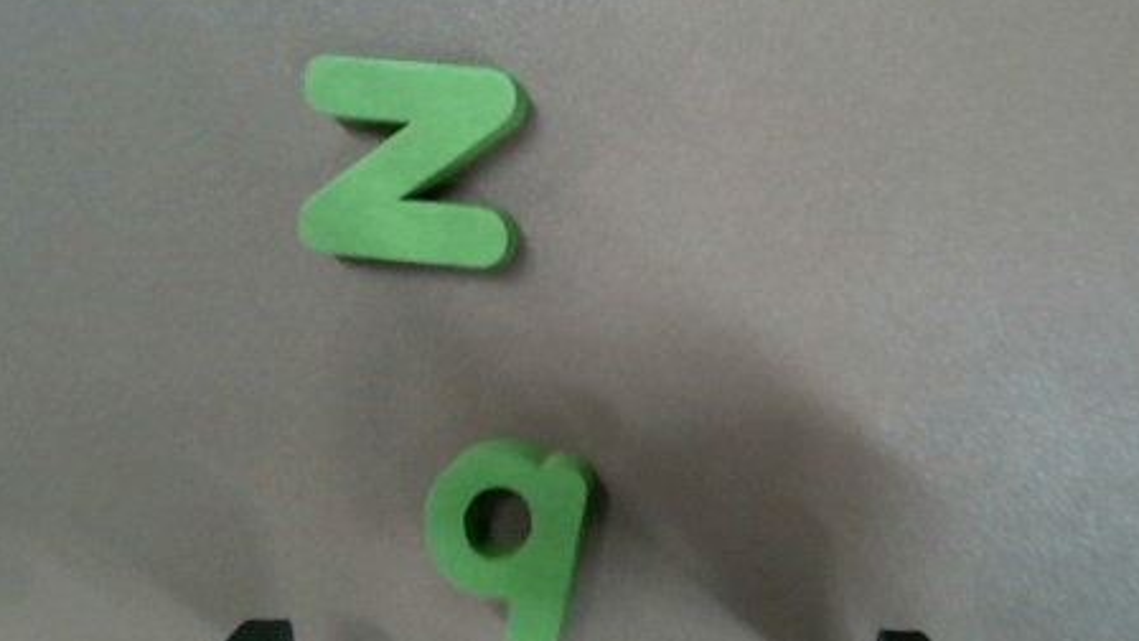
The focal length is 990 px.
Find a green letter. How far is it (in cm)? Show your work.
Pixel: (451, 113)
Edges: (403, 260), (419, 65)
Span in the image = √((419 − 403)² + (260 − 65)²) = 196 px
True span ≈ 2.9 cm
Depth = focal length × true span / span in the image = 990 × 2.9 / 196 = 14.6 cm
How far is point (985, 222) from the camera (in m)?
0.15
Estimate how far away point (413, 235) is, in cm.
14.8
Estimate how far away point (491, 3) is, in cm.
15.0
